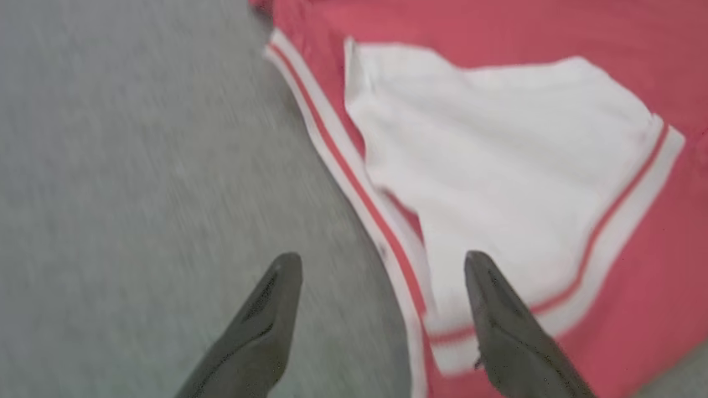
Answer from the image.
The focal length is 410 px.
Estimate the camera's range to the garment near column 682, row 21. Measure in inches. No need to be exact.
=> Looks like 10 in.
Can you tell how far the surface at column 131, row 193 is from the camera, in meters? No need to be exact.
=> Somewhere near 0.13 m.
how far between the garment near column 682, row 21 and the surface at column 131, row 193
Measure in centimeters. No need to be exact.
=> Roughly 33 cm in a straight line.
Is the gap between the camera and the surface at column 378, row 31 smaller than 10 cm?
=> No
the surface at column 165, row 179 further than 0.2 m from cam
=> No
